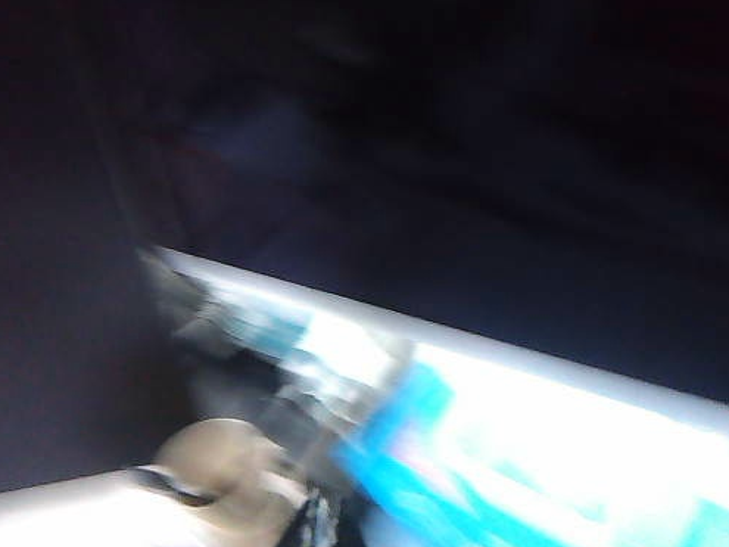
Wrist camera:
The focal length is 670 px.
how far is point 529,263 from point 420,546 in real life
(Unit: mm) Roughly is fine.
192
Estimate depth: point 435,44. (Unit: mm) Roughly is fine.
286
Looking at this photo, is point 547,510 farther from the camera than point 137,446? Yes or no?
No
